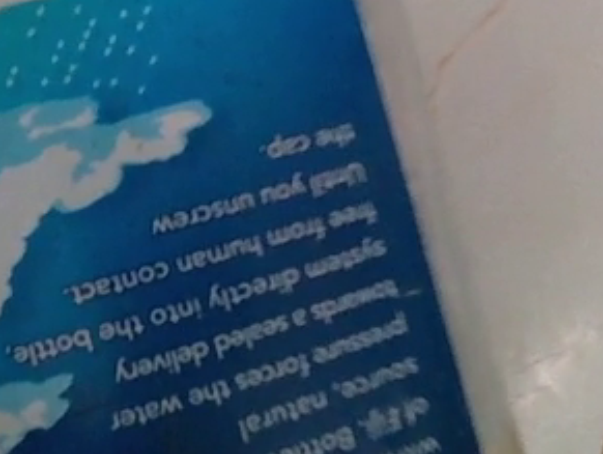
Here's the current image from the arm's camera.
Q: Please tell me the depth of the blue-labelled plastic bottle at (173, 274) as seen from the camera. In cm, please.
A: 6.0 cm
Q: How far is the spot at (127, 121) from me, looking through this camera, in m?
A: 0.059 m
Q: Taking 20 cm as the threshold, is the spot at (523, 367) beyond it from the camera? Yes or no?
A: No
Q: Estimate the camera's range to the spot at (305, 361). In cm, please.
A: 6.3 cm
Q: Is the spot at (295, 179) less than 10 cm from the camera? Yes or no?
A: Yes
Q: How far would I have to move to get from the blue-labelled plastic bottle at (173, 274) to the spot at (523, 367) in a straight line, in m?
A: 0.078 m
